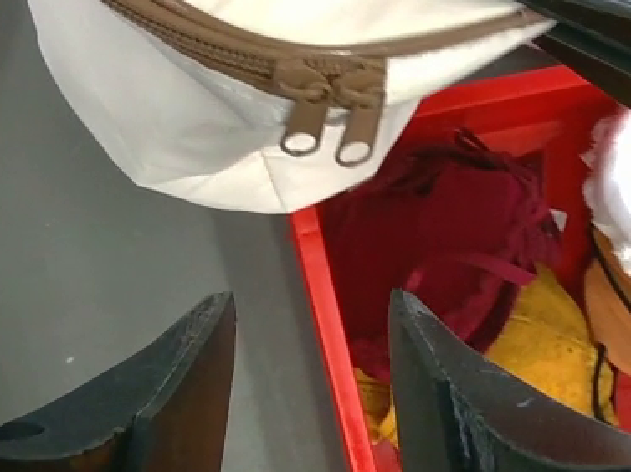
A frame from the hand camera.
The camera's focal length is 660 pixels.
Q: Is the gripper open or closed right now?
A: The gripper is open, with a clear gap between its two fingers.
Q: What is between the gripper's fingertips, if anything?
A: Nothing is gripped.
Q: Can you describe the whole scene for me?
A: A white fabric pouch with a brown zipper and two zipper pulls hangs over a grey surface and the edge of a red box. Inside the box are a dark red drawstring bag, some yellow fabric and a few other items. Two dark gripper fingers reach in from the bottom of the view.
Q: In the direction the gripper is pointing, how far off is the tray seen at (x=481, y=112)?
A: Still 209 millimeters.
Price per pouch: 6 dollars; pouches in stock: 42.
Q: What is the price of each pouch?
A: Each pouch costs 6 dollars.
